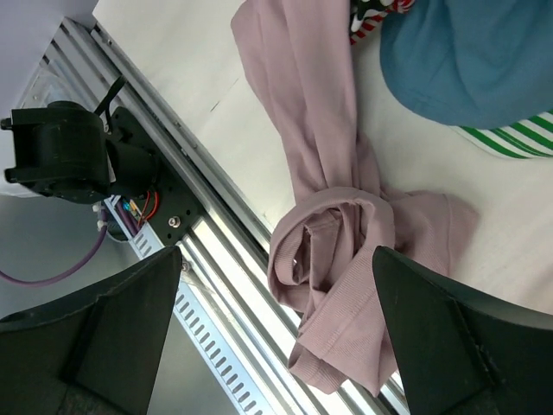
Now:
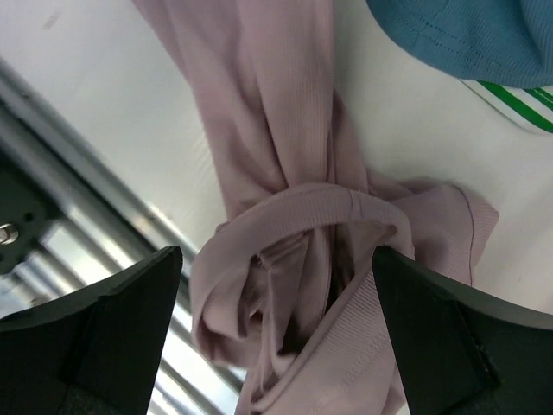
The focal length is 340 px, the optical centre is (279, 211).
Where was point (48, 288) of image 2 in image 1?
[192, 258]
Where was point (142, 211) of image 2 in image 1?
[249, 215]
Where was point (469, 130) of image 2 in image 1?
[458, 158]
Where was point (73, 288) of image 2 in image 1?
[204, 259]
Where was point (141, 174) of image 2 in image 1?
[250, 189]
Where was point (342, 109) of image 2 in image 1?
[367, 147]
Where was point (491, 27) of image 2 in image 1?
[454, 94]
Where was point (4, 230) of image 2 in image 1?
[174, 219]
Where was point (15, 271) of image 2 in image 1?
[176, 245]
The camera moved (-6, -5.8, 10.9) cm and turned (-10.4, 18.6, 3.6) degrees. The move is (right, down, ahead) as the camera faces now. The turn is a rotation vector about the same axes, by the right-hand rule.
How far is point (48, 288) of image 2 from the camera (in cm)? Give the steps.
In image 1: (192, 258)
Lens distortion: small
Without the rotation = (192, 258) rotated by (10.4, -18.6, -3.6) degrees = (62, 208)
Parallax in y = 208 - 288 = -80 px
Pixels from centre = 208 - 211 = -3 px
Depth = (focal length * move down - pixels from centre * move ahead) / parallax = (340 * (-5.8) - (-3) * 10.9) / (-80) = (-1972 - (-32.7)) / (-80) = -1939.3 / (-80) = 24.2 cm
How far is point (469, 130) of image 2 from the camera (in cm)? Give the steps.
In image 1: (458, 158)
Lens distortion: small
Without the rotation = (458, 158) rotated by (10.4, -18.6, -3.6) degrees = (333, 94)
Parallax in x = 333 - 469 = -136 px
Pixels from centre = 333 - 279 = 54 px
Depth = (focal length * move right - pixels from centre * move ahead) / parallax = (340 * (-6) - 54 * 10.9) / (-136) = (-2040 - 588.6) / (-136) = -2628.6 / (-136) = 19.3 cm
